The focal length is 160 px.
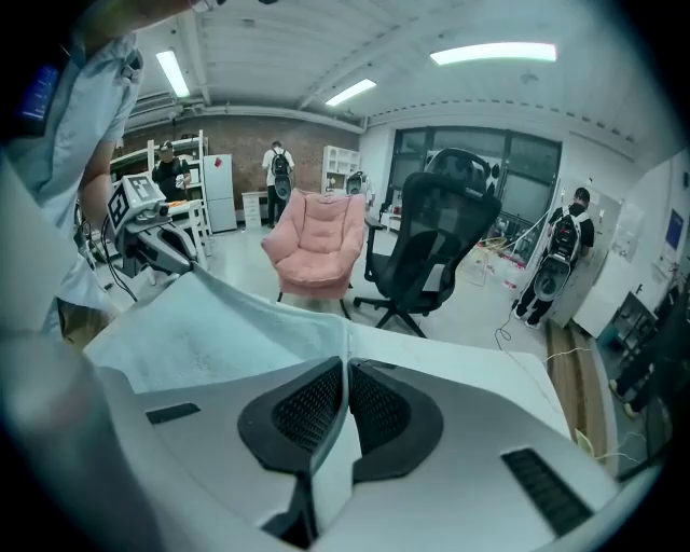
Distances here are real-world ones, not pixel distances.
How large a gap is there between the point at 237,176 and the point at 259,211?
0.962m

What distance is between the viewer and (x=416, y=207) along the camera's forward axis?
1.941 feet

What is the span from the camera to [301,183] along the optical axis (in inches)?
140.62

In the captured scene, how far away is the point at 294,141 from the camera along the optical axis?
300.0 cm

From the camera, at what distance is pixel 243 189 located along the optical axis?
9.573ft

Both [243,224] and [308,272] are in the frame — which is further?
[243,224]

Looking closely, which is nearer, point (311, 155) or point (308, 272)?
point (308, 272)

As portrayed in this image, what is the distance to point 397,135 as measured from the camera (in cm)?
319.0

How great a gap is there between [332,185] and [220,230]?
113.06 inches

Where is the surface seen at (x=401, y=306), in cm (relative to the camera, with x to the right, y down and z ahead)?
(30.4, 14.9, 86.2)

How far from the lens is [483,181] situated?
45.4 cm

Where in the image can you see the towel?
(205,334)

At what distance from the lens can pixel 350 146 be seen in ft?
12.121

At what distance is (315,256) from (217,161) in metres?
2.949

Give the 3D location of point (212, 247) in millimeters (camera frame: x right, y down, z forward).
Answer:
(-2098, -510, 2123)

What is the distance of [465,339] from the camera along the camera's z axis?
3.684 feet

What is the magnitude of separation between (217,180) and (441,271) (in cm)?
362.6
